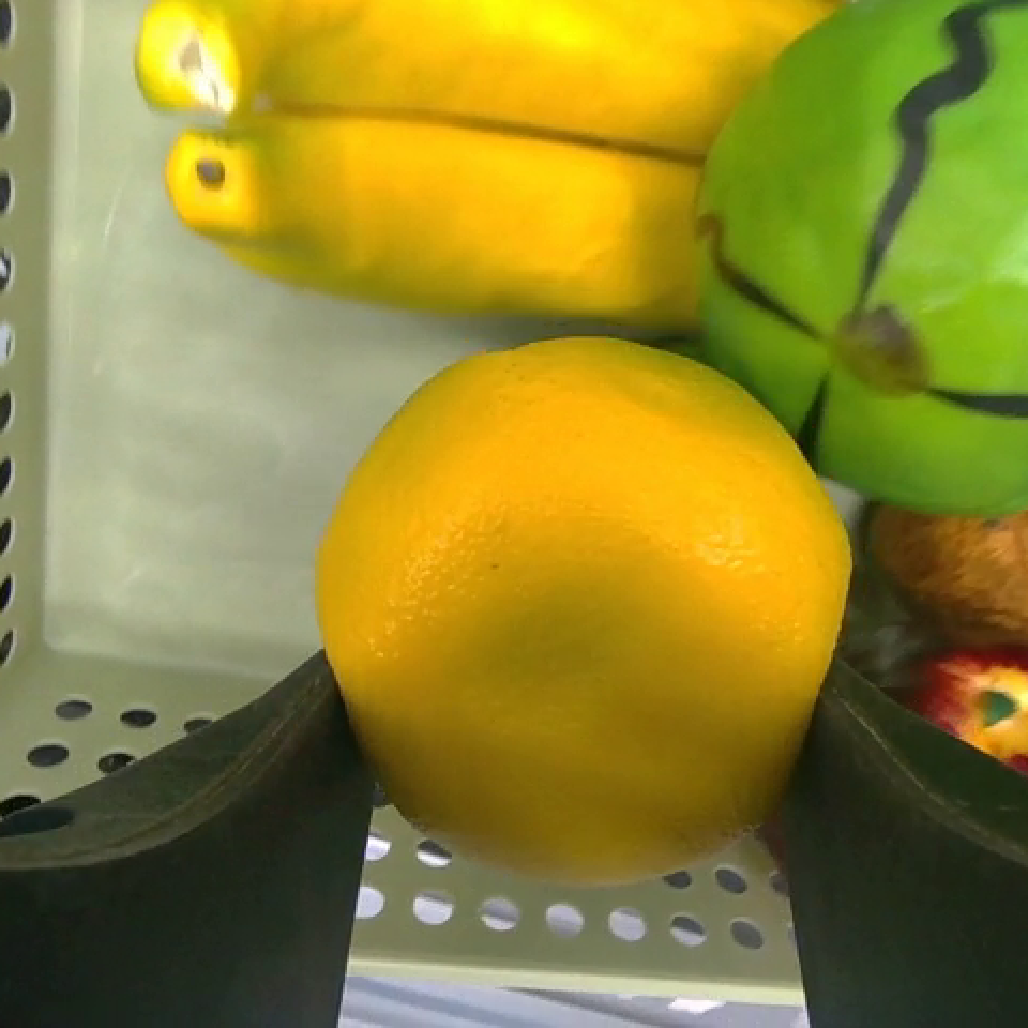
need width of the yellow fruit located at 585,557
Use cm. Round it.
6cm wide.

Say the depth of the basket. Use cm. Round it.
It's 23cm away.

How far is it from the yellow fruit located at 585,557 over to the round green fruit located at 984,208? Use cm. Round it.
They're about 6cm apart.

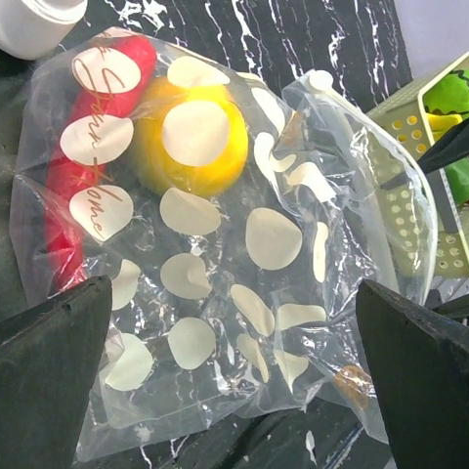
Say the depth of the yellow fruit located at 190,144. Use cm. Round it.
It's 18cm away.

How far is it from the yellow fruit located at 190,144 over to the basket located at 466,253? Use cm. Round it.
They're about 36cm apart.

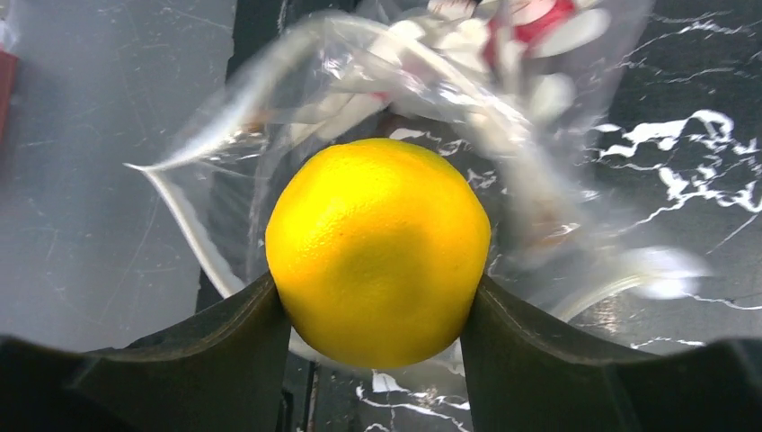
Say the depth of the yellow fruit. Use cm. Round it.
It's 10cm away.

